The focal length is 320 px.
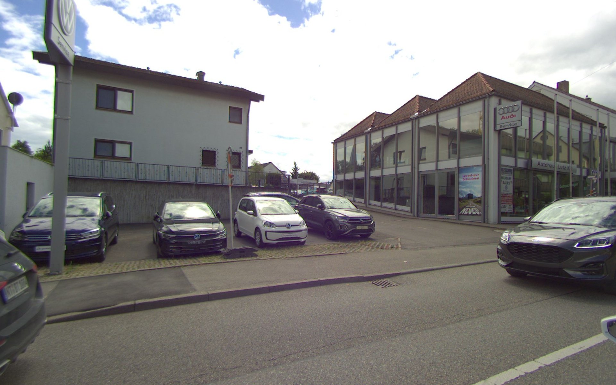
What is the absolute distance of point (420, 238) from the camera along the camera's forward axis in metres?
10.5

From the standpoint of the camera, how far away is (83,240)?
23.7 ft

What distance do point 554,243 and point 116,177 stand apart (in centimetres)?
1749

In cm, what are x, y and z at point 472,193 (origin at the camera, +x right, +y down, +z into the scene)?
(876, -4, 1708)

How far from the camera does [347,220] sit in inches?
436

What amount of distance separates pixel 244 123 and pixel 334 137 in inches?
424

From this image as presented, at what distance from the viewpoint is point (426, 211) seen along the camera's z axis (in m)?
19.7

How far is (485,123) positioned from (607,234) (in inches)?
500

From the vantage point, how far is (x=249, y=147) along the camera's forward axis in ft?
78.0

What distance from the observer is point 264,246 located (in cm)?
871

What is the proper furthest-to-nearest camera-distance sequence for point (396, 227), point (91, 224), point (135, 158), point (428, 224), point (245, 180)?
point (245, 180), point (135, 158), point (428, 224), point (396, 227), point (91, 224)

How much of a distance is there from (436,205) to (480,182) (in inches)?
126

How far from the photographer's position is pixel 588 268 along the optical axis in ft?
16.9

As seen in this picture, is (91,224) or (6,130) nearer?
(91,224)

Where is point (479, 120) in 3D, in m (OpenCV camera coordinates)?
(8.92, -3.77, 16.64)

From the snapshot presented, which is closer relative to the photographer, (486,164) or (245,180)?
(486,164)

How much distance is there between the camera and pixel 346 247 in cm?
855

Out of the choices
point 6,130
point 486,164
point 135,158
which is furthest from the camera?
point 6,130

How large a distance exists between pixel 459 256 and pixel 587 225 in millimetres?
2914

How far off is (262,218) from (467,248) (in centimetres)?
604

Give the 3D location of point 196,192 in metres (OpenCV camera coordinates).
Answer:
(-6.47, -0.12, 17.97)

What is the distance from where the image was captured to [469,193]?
56.5 feet
